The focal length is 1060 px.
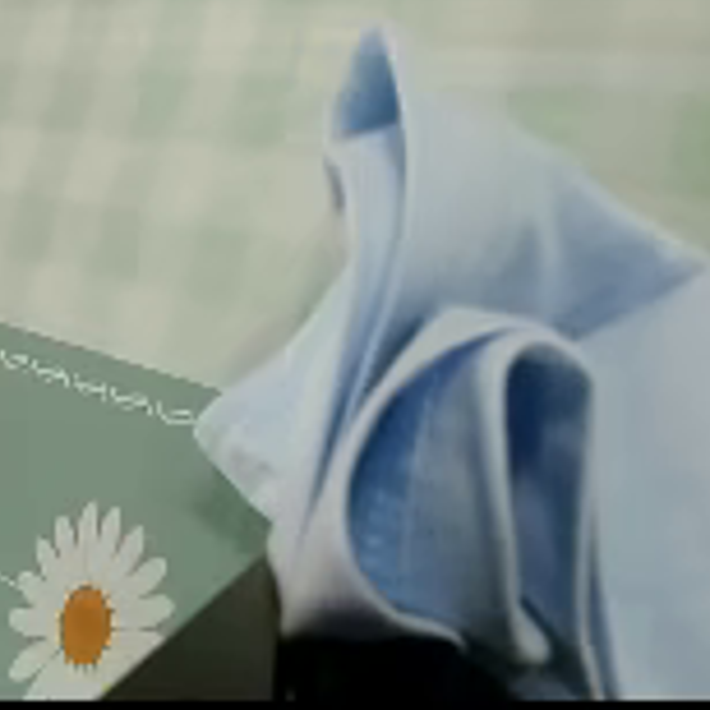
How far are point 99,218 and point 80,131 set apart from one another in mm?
62

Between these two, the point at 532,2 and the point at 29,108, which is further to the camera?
the point at 29,108

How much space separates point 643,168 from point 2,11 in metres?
0.47

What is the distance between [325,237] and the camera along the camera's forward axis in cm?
48.8

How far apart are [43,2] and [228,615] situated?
1.942 feet

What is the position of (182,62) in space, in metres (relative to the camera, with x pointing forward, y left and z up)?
(0.570, 0.094, 0.159)

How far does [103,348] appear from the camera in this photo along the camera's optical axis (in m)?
0.56

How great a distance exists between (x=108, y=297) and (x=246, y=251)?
99 millimetres

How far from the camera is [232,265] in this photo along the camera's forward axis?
519 millimetres

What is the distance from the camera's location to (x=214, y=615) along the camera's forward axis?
15.7cm

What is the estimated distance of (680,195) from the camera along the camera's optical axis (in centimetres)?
39.6

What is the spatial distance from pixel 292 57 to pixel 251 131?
0.135 feet

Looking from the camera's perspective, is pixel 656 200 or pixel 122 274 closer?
pixel 656 200

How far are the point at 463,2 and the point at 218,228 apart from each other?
15.9cm

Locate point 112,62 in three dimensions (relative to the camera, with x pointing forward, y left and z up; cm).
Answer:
(60.7, 14.0, 17.0)

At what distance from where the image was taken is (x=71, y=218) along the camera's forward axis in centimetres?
60.1

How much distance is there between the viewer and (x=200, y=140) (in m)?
0.55

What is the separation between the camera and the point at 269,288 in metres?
0.50

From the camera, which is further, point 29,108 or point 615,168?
point 29,108

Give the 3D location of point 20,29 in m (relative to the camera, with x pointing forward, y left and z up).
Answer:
(0.667, 0.213, 0.208)

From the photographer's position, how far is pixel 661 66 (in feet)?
1.34
